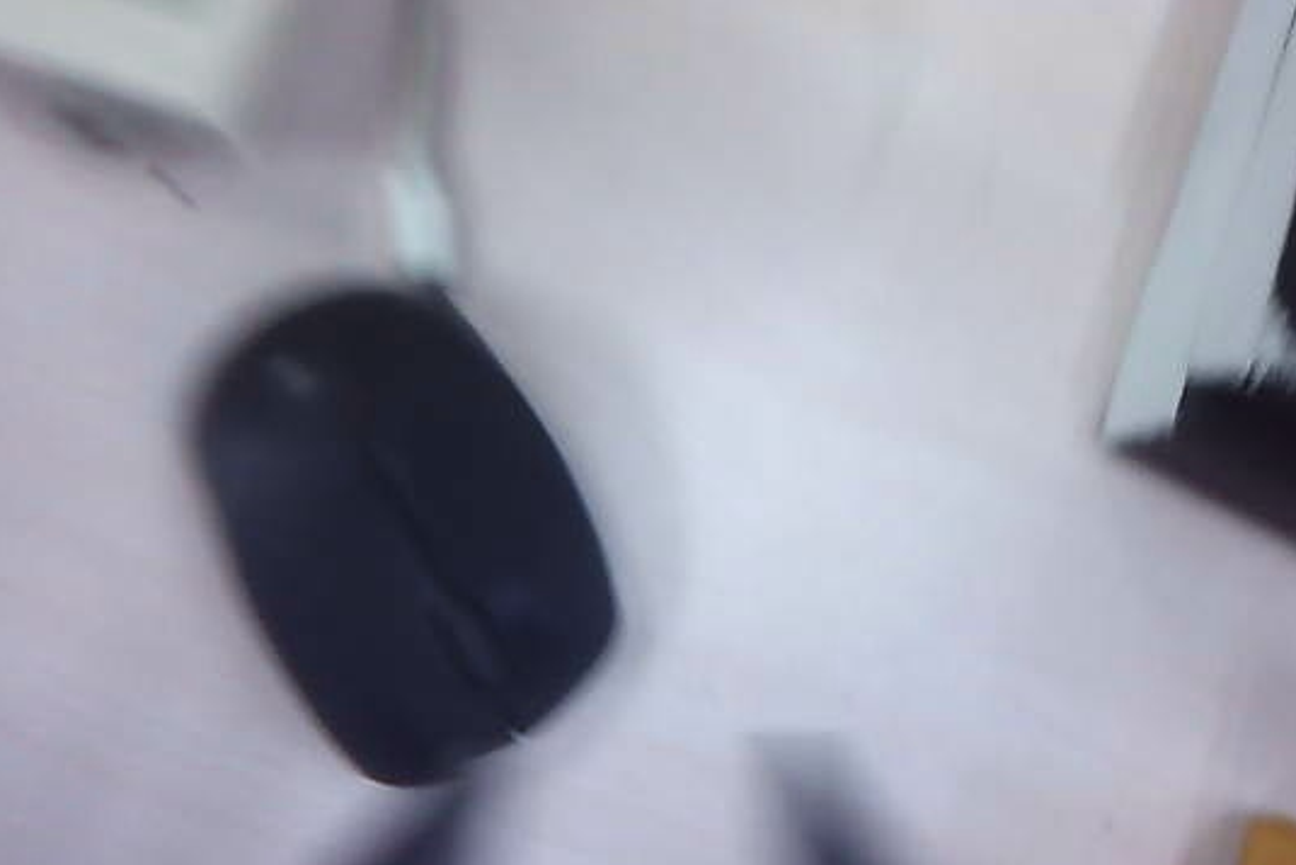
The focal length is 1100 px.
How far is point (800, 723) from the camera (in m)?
0.24
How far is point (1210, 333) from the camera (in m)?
0.26
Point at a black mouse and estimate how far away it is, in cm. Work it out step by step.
Position in the image: (410, 529)
Endpoints: (274, 323), (529, 727)
Apparent size = sqrt((529 - 274)**2 + (727 - 323)**2) = 478 px
True size ~ 8.9 cm
Distance = focal length * true size / apparent size = 1100 * 8.9 / 478 = 20.5 cm
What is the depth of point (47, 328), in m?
0.22
